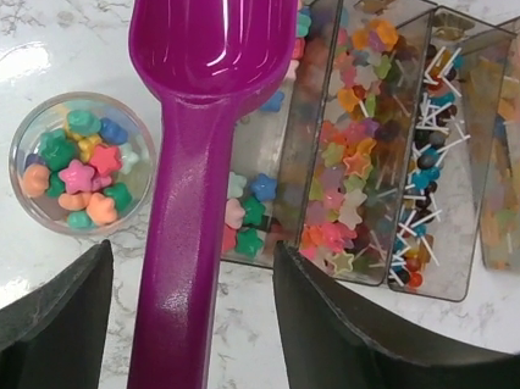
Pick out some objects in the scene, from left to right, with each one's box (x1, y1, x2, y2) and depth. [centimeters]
clear round bowl: [9, 91, 156, 237], 34.5 cm
star-shaped candy: [59, 160, 95, 194], 32.8 cm
blue candy: [99, 117, 128, 145], 34.5 cm
star-shaped candy: [118, 143, 139, 174], 35.1 cm
star-shaped candy: [221, 226, 237, 254], 37.8 cm
star-shaped candy: [225, 199, 245, 229], 37.6 cm
star-shaped candy: [227, 172, 247, 199], 38.0 cm
star-shaped candy: [234, 228, 264, 259], 38.1 cm
star-shaped candy: [242, 196, 265, 226], 38.7 cm
blue candy: [250, 173, 277, 202], 38.7 cm
blue candy: [260, 90, 284, 112], 39.7 cm
star-shaped candy: [321, 143, 345, 167], 40.2 cm
star-shaped candy: [323, 189, 345, 210], 40.3 cm
star-shaped candy: [330, 252, 353, 274], 40.4 cm
star-shaped candy: [338, 204, 363, 230], 40.4 cm
star-shaped candy: [343, 154, 372, 179], 40.6 cm
star-shaped candy: [343, 189, 367, 210], 40.5 cm
clear plastic bin: [387, 7, 514, 301], 41.9 cm

